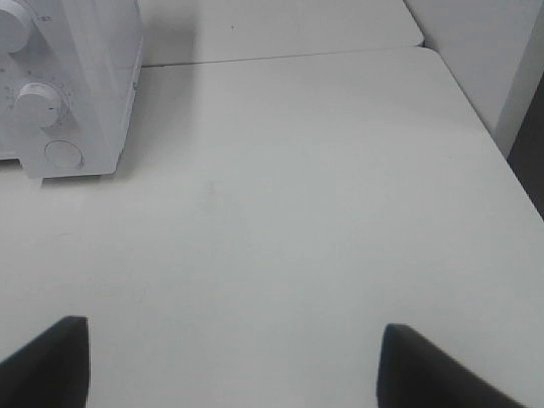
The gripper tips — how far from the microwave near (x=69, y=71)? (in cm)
39.5
